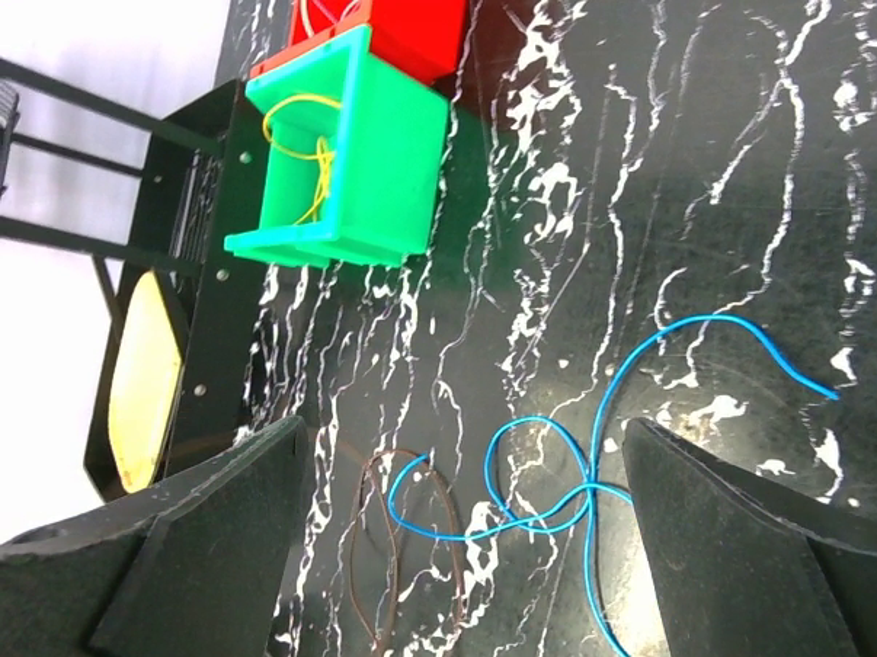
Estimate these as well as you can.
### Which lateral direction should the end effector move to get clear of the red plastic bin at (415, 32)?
Right.

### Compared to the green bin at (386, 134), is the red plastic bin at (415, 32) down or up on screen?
Up.

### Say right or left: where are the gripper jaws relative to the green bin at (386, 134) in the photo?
Right.

